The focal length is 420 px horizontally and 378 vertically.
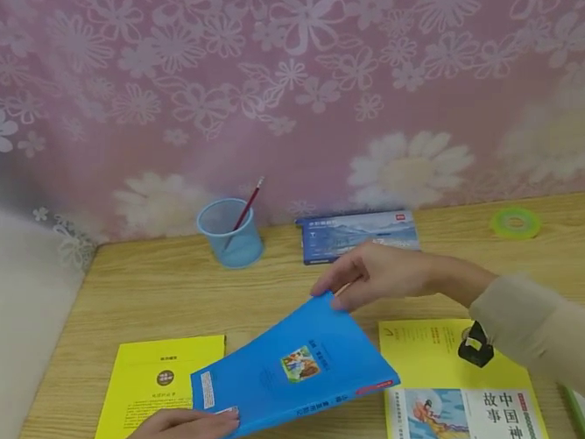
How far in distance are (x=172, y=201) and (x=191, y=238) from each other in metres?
0.103

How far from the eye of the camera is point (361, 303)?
0.479 m

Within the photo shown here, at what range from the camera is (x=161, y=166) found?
64.3 cm

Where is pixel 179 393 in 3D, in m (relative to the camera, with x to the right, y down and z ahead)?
(-0.153, 0.260, 0.543)

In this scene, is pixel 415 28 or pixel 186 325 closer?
pixel 415 28

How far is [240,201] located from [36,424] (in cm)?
46.5

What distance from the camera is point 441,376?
499 mm

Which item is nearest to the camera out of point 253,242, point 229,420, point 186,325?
point 229,420

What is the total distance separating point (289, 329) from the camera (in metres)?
0.518

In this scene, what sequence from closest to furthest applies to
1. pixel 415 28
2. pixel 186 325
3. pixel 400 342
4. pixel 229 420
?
1. pixel 229 420
2. pixel 415 28
3. pixel 400 342
4. pixel 186 325

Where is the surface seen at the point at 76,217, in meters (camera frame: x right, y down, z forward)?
(-0.384, -0.004, 0.741)

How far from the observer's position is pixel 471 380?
488mm

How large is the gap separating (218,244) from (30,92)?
13.35 inches

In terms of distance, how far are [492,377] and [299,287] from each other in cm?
29.2

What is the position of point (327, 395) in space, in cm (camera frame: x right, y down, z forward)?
(3.5, 20.0, 41.4)

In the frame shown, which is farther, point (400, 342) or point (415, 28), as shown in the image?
point (400, 342)

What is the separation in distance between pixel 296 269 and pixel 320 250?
5.1cm

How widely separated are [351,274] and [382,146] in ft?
0.783

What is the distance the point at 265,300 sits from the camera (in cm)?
64.3

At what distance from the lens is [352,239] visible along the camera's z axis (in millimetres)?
681

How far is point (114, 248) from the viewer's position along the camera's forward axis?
804mm

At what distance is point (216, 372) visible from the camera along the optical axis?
1.666 ft
